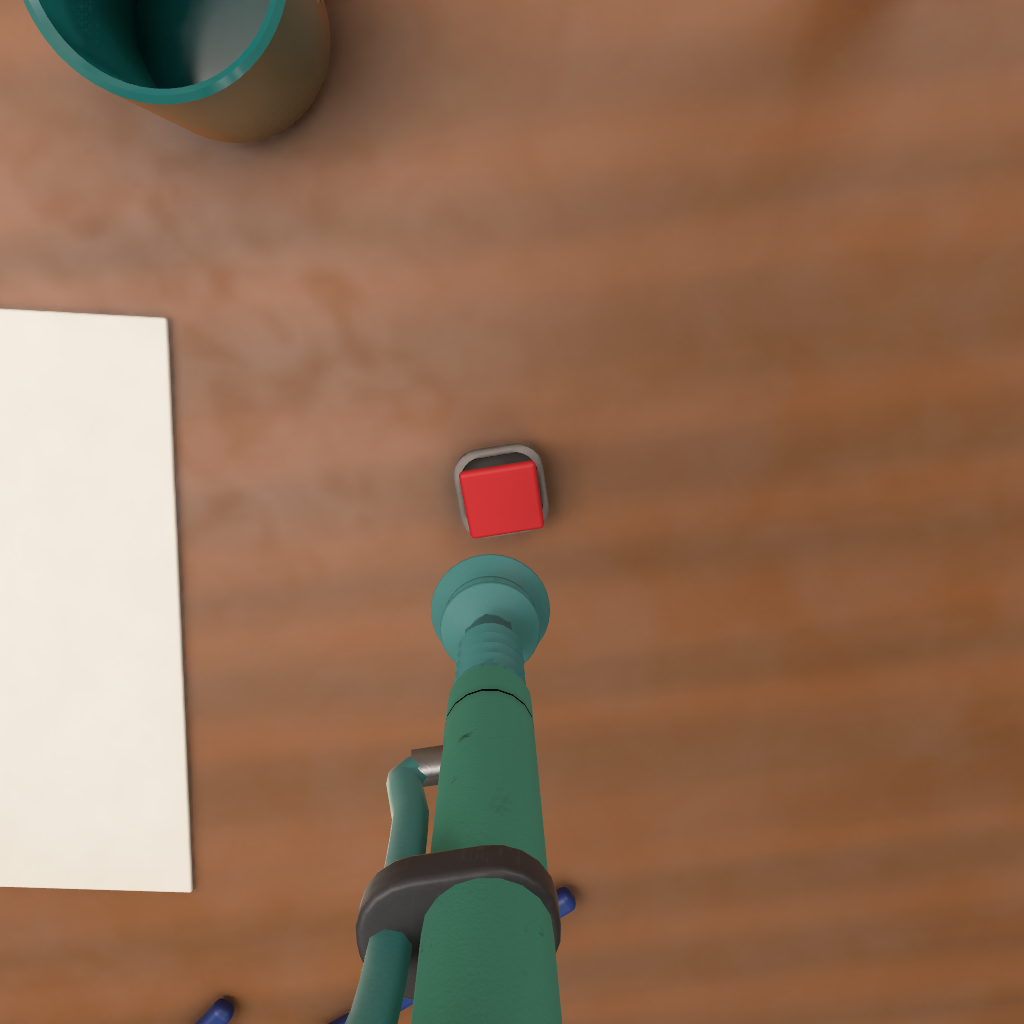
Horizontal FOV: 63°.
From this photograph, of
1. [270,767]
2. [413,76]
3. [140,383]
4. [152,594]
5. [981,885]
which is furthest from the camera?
[981,885]

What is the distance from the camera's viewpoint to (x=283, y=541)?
0.347 metres

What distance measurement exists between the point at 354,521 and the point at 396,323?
83mm

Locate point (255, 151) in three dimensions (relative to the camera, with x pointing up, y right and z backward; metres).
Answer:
(0.135, -0.096, -0.310)

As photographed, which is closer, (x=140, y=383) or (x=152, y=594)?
(x=140, y=383)

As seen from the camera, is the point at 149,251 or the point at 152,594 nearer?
the point at 149,251

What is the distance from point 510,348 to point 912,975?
36.2cm

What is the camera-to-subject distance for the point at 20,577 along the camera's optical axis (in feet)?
1.133

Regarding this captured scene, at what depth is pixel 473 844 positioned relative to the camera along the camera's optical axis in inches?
4.62

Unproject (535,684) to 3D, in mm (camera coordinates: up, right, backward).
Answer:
(-76, 10, -366)

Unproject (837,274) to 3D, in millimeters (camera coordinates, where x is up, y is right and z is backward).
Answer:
(93, 128, -326)

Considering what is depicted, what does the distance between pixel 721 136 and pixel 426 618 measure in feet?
0.736

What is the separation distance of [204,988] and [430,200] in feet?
1.237

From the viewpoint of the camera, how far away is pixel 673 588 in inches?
14.03

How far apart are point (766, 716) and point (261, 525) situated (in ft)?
0.774

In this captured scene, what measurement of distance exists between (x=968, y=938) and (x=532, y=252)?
15.11 inches

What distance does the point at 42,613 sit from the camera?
349 millimetres

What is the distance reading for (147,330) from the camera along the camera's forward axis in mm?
322

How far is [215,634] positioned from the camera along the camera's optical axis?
1.170 feet

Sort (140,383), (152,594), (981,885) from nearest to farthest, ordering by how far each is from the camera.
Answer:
(140,383), (152,594), (981,885)

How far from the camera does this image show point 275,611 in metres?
0.355

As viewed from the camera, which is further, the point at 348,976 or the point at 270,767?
the point at 348,976

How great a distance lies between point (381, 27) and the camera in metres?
0.301
